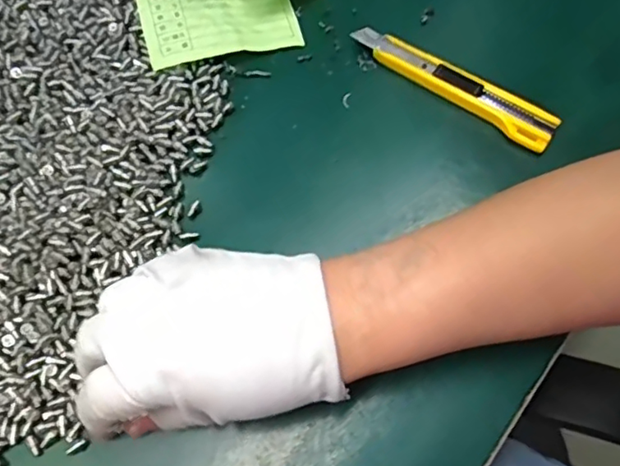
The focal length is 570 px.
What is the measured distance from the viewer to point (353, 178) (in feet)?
1.057

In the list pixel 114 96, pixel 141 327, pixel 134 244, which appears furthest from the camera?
pixel 114 96

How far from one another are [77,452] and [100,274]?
3.50 inches

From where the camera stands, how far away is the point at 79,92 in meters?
0.340

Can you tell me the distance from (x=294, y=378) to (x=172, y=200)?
136 millimetres

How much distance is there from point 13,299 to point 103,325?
0.086 m

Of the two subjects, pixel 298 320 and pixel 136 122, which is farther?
pixel 136 122

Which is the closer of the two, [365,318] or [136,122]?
[365,318]

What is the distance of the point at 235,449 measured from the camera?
270 millimetres

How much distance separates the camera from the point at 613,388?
15.66 inches

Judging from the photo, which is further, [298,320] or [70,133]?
[70,133]

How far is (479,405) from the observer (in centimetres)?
27.4

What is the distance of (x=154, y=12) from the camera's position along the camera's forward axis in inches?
13.93

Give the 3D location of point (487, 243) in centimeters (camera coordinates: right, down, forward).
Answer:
(7.7, 0.5, 25.1)

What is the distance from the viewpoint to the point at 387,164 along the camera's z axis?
327 millimetres

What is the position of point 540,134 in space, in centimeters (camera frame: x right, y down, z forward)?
(12.8, -5.4, 32.3)

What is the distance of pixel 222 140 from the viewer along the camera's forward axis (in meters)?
0.336

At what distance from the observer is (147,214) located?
313mm

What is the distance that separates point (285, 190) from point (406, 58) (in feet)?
0.354

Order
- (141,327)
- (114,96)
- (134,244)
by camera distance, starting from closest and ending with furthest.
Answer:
1. (141,327)
2. (134,244)
3. (114,96)

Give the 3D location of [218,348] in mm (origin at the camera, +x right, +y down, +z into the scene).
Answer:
(-36, 46, 223)

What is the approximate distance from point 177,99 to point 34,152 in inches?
3.36

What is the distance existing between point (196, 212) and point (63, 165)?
7.9 centimetres
